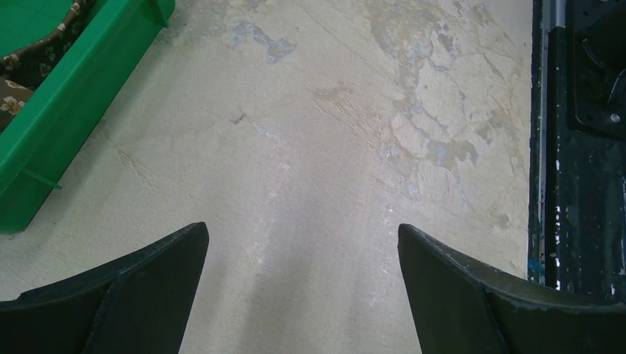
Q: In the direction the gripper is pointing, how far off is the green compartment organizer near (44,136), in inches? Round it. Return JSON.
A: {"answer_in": 2}
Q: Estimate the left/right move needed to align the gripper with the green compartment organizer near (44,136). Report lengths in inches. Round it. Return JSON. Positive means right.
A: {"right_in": -6}
